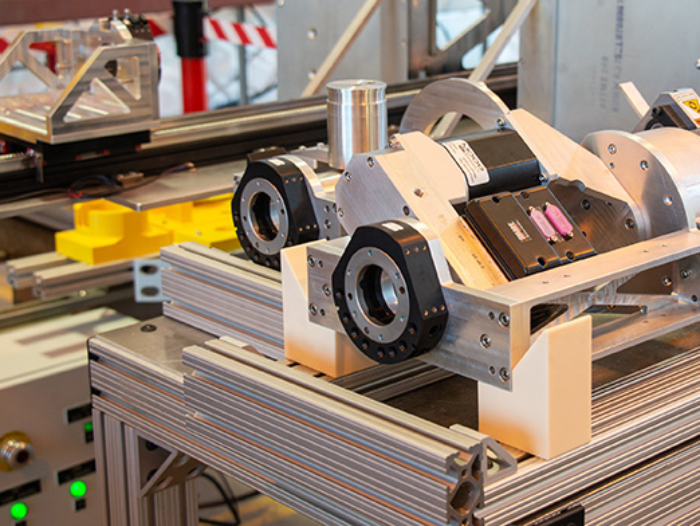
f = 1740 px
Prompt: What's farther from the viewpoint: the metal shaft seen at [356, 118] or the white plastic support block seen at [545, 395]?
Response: metal shaft

